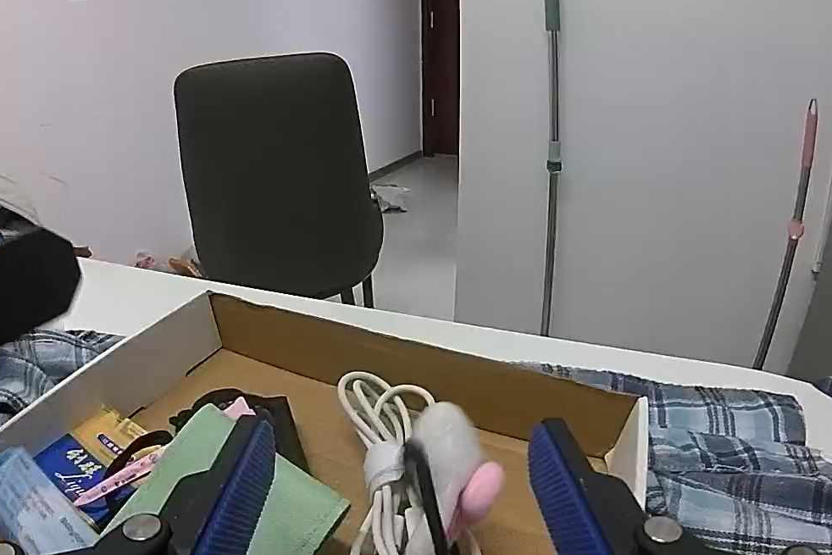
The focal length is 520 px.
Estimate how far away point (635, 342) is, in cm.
126.7
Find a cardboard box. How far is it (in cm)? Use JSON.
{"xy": [632, 430], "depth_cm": 19.1}
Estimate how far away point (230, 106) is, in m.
0.88
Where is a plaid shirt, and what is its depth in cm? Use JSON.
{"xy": [823, 489], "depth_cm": 16.0}
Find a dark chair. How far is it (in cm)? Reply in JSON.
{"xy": [270, 175], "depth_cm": 96.2}
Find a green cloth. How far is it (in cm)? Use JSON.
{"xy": [279, 540], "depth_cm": 15.6}
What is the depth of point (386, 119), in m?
3.55
